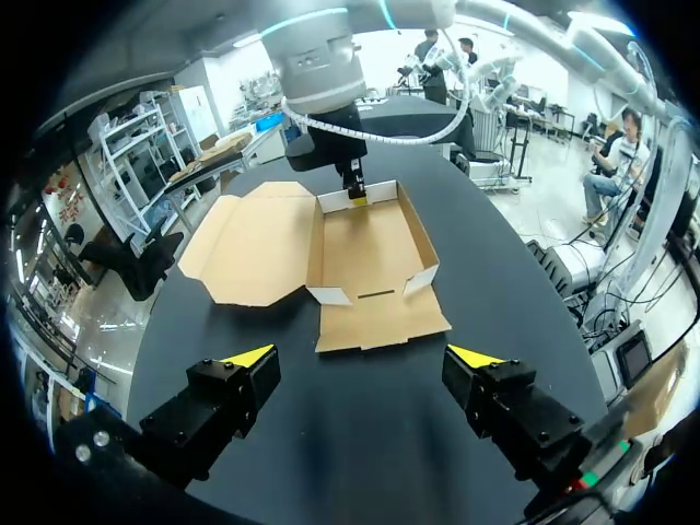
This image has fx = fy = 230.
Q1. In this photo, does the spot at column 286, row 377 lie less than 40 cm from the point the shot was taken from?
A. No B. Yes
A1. B

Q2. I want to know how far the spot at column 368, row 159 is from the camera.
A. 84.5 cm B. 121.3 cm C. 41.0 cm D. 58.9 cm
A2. D

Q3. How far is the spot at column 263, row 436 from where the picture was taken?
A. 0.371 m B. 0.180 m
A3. B

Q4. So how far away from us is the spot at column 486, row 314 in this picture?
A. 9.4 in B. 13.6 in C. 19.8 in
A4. A

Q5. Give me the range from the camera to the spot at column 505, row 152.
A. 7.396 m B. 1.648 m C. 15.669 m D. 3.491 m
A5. B

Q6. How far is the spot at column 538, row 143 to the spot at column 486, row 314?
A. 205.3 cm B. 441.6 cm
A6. B

